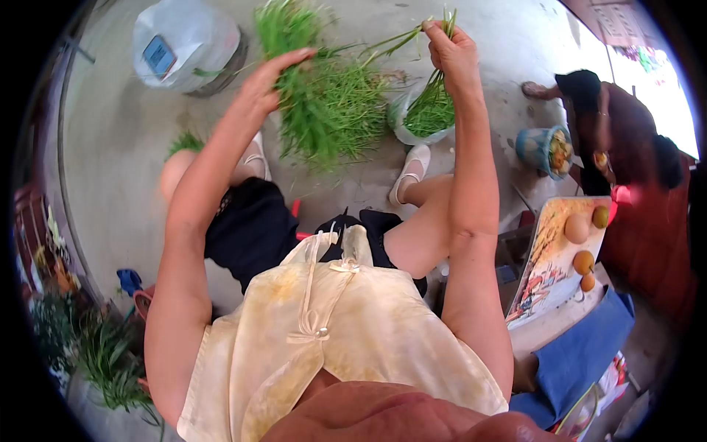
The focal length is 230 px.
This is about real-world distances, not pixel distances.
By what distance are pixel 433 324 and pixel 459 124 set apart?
0.266 metres

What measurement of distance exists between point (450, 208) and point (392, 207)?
1.731 ft

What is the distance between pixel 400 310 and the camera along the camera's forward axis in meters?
0.255

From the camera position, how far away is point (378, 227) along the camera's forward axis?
551 mm

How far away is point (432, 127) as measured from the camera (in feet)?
2.394

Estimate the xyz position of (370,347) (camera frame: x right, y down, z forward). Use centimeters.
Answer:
(1.3, 12.4, 18.9)

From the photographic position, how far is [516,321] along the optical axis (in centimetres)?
47.6

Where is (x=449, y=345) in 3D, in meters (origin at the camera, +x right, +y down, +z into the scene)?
(0.094, 0.130, 0.189)

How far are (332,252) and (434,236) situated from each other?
20.7 cm

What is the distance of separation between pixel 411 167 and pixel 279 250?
535 millimetres

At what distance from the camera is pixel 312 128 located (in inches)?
12.33

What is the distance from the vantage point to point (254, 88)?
246 millimetres

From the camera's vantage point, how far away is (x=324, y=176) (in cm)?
80.8

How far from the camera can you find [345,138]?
0.748 meters

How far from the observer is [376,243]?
0.507m

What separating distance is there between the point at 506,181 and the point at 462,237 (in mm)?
795

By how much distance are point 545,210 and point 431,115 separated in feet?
1.656

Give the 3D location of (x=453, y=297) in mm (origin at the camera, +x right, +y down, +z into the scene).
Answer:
(127, 107, 268)
